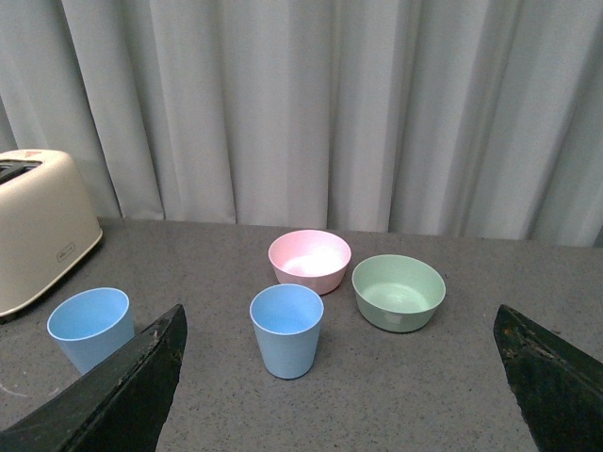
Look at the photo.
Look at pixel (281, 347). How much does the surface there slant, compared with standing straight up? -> 7 deg
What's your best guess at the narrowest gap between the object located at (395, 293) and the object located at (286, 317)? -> 6.7 centimetres
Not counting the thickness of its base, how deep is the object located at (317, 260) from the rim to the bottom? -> 4.1 centimetres
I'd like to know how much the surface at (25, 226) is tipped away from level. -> 88 deg
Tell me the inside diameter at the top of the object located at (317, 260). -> 11.5 centimetres
